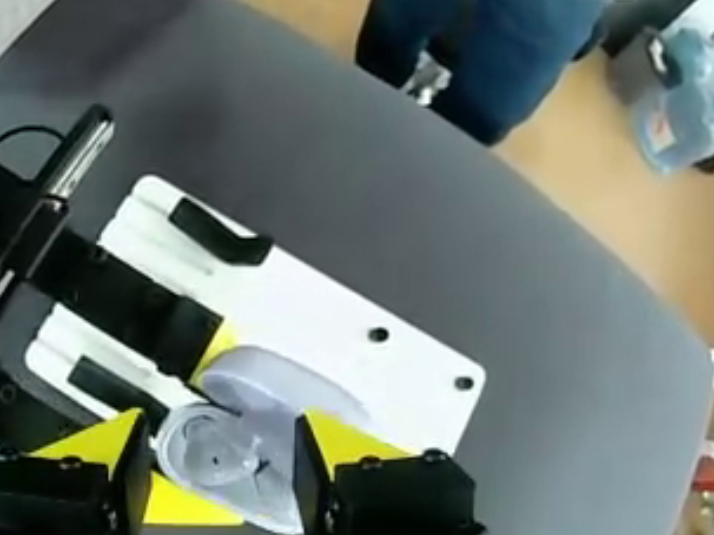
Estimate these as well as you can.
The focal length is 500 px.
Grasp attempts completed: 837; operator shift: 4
Give the depth of the spot at (12, 163) relative to the camera. Roughly is fine. Answer in a sentence. Answer: The range from the camera to the spot at (12, 163) is 0.29 m.
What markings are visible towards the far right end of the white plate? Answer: Two small, dark, round spots are visible near that end of the plate.
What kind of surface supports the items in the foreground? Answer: The items rest on a plain, dark grey tabletop with a curved edge.
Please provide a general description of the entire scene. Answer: A grey table holds a white plate with black fittings, and a pale, rounded object lies between black and yellow gripper parts in the foreground. Beyond the table, the legs of a person in blue trousers are visible above a tan floor. A translucent bluish container stands in the upper right.
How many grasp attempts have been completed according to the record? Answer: 837 grasp attempts
How far away does the point at (246, 437) sit from the point where this was shot? Roughly is fine. Answer in a sentence. Answer: The estimated depth of the point at (246, 437) from the camera is 0.12 m.
